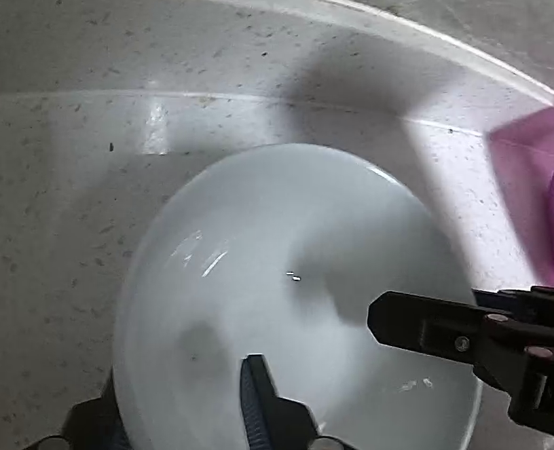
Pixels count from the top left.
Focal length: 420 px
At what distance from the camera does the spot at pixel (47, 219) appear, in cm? 15.9
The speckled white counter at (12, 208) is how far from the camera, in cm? 15.3
